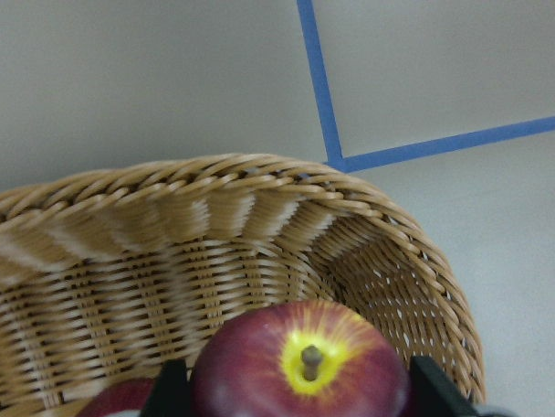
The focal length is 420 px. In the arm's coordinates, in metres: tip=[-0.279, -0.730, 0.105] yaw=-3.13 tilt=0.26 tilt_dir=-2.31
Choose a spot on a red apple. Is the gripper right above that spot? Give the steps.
Red apple: pixel (298, 369)
Spot straight below the gripper: (295, 372)
Error right in the picture ~ -0.006 m
Error up in the picture ~ 0.008 m
Picture right, in the arm's axes = (cos(yaw), sin(yaw)) = (cos(-3.13), sin(-3.13)) = (-1.000, -0.012)
Picture up, in the arm's axes = (-sin(yaw), cos(yaw)) = (0.012, -1.000)
Move = error right * picture right + error up * picture up = -0.006 * (-1.000, -0.012) + 0.008 * (0.012, -1.000) = (0.006, -0.008) m
Goal = tip + move = (-0.279, -0.730) + (0.006, -0.008) = (-0.273, -0.738) m
Distance to move = sqrt(0.006**2 + (-0.008)**2) = 0.010 m
Lined up (within 0.02 m)? 0.010 < 0.02, so yes
